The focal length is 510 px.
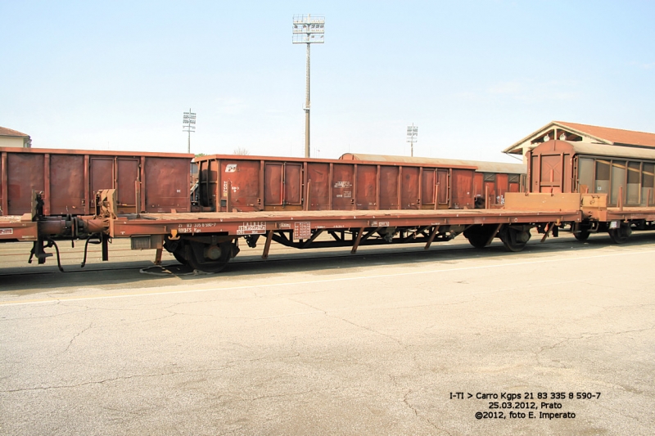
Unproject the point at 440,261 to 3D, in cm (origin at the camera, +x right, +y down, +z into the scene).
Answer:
(292, 113, 1331)

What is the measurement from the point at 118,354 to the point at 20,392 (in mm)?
1092

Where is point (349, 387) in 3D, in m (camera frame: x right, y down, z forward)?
(0.19, 1.50, 4.53)

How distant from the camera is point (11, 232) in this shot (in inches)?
357

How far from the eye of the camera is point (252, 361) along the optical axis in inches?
204

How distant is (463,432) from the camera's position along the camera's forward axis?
3.77m

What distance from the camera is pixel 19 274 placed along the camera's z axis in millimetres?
10820

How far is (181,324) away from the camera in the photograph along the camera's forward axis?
21.6ft

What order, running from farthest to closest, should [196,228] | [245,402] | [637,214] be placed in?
[637,214]
[196,228]
[245,402]

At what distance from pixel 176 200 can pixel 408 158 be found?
592 inches

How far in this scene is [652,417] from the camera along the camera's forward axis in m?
4.02

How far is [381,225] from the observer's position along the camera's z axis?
41.0 ft

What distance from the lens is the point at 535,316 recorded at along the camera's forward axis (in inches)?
285

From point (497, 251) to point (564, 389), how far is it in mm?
11729

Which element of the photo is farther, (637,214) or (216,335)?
(637,214)

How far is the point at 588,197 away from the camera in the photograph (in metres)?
17.0

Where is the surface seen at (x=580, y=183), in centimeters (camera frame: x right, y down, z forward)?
(968, -132, 1966)

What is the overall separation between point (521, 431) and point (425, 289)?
5390mm

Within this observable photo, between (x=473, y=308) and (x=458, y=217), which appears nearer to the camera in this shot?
(x=473, y=308)

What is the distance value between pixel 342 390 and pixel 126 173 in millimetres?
12144

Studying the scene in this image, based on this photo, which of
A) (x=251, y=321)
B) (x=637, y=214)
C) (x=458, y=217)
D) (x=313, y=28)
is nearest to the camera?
(x=251, y=321)

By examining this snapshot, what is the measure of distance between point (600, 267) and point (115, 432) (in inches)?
465
